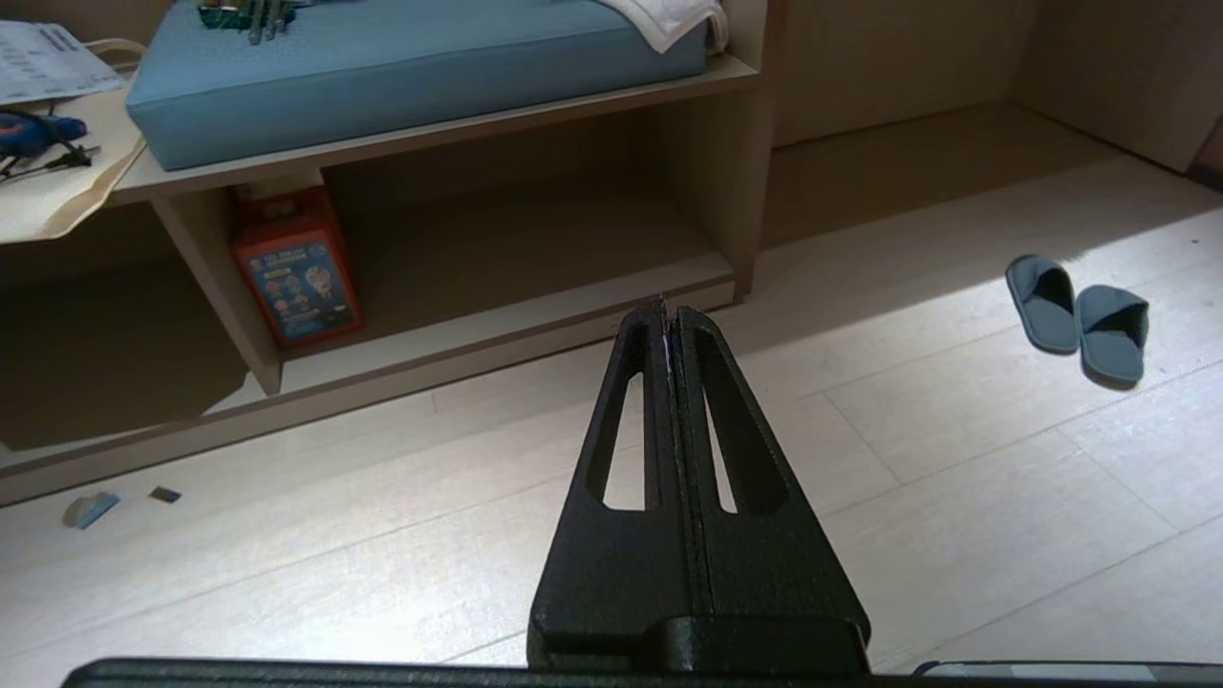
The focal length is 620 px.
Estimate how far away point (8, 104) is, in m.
0.803
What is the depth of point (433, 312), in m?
1.071
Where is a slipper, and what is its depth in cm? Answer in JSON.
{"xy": [1038, 280], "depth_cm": 113.7}
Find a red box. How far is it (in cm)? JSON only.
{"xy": [290, 254], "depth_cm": 91.9}
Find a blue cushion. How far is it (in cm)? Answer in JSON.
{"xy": [384, 65], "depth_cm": 73.2}
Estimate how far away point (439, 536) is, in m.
0.837
